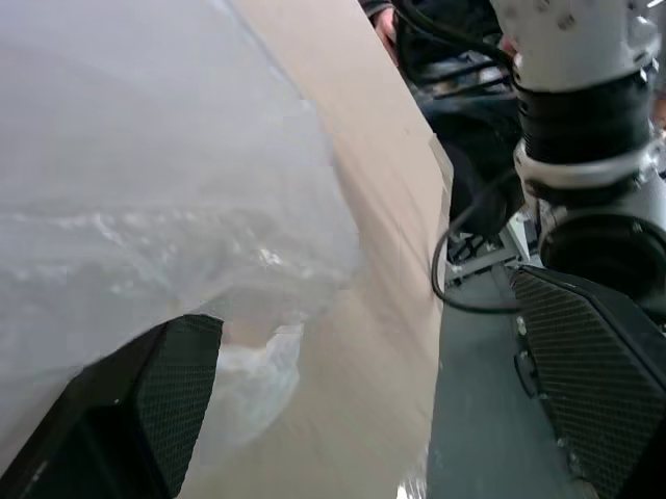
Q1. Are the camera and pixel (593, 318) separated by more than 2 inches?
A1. Yes.

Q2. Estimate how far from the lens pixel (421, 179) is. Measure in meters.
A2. 0.361

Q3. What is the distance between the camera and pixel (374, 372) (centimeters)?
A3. 18.1

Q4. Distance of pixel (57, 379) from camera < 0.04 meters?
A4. No.

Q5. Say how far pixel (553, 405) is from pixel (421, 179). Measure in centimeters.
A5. 30.1

